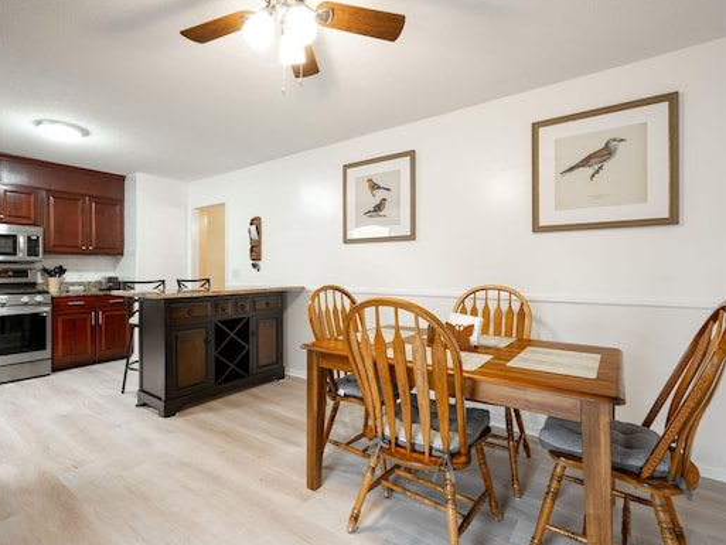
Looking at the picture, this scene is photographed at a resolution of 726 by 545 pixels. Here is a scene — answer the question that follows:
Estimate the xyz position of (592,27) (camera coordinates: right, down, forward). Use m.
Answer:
(1.16, -1.25, 1.94)

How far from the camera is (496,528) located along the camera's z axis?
5.40 feet

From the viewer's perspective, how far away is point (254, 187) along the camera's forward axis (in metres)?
4.33

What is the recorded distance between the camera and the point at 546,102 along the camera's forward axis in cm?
256

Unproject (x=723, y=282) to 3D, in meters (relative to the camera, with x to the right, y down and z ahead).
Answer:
(1.93, 0.05, 2.08)

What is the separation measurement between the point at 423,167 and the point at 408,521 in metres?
2.43

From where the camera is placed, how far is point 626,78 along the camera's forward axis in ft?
7.56

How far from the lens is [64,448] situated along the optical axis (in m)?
2.23

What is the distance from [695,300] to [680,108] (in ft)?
3.56

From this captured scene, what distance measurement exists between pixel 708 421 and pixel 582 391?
1.52 metres

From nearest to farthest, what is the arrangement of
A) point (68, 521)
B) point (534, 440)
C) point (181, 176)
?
point (68, 521) < point (534, 440) < point (181, 176)

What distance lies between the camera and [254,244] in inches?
169

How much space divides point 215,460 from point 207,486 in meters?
0.25

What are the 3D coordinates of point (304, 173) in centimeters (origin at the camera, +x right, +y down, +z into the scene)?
(-61, -103, 384)

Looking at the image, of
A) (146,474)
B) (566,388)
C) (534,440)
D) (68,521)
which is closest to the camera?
(566,388)

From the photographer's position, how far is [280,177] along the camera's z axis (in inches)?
160

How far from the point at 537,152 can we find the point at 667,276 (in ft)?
3.52

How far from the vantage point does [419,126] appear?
10.2 ft

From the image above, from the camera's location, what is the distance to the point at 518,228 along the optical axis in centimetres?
266

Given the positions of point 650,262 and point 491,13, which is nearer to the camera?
point 491,13

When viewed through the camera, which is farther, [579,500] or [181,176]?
[181,176]

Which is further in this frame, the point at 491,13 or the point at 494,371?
the point at 491,13

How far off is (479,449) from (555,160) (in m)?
1.91
